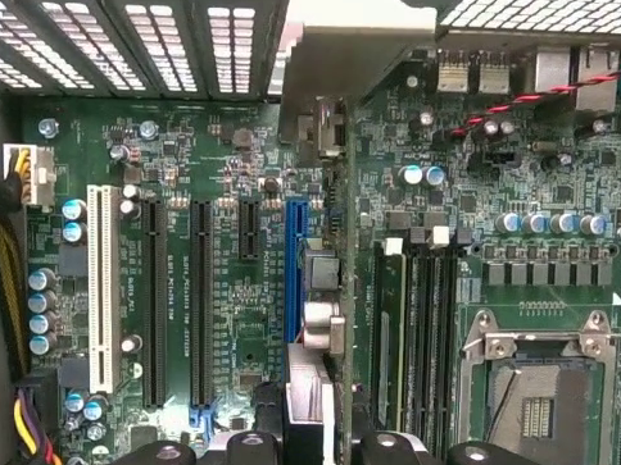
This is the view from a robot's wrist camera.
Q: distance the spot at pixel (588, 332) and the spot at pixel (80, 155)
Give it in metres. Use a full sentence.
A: The distance from the spot at pixel (588, 332) to the spot at pixel (80, 155) is 0.244 meters.
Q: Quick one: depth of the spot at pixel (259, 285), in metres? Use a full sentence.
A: Along the camera's viewing axis, the spot at pixel (259, 285) is 0.222 meters out.
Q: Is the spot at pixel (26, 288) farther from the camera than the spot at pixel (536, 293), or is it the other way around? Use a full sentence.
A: Comparing how far the spot at pixel (26, 288) and the spot at pixel (536, 293) are from the camera, the farther is the spot at pixel (536, 293).
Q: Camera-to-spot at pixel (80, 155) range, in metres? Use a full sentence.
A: The spot at pixel (80, 155) appears at a camera distance of 0.210 meters.
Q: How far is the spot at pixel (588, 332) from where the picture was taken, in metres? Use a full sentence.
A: From where the picture was taken, the spot at pixel (588, 332) is about 0.242 meters away.
